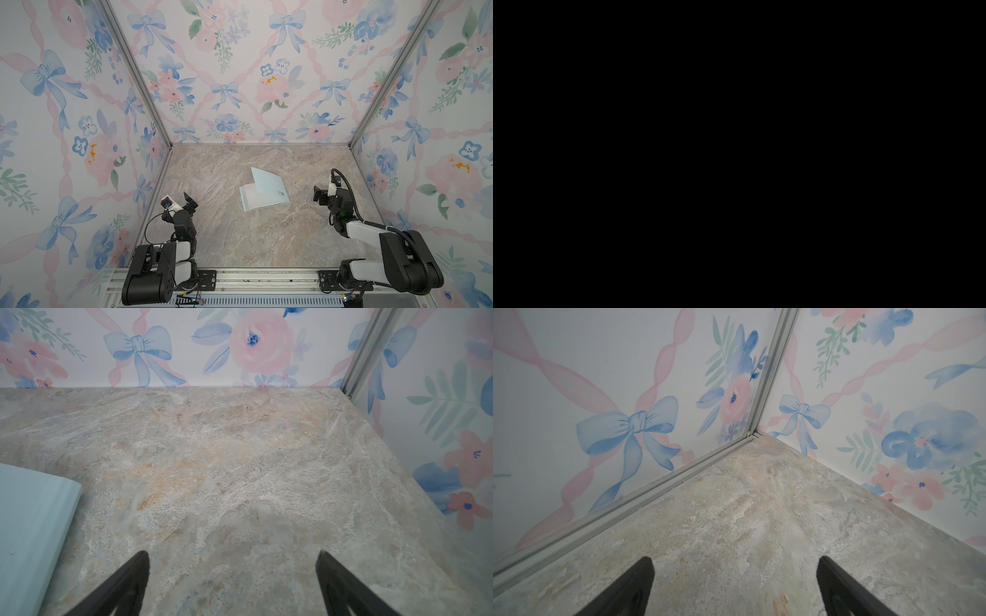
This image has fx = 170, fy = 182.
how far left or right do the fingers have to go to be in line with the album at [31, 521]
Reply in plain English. I'd say 0.211 m left.
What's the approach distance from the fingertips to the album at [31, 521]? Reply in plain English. I'd say 0.069 m.
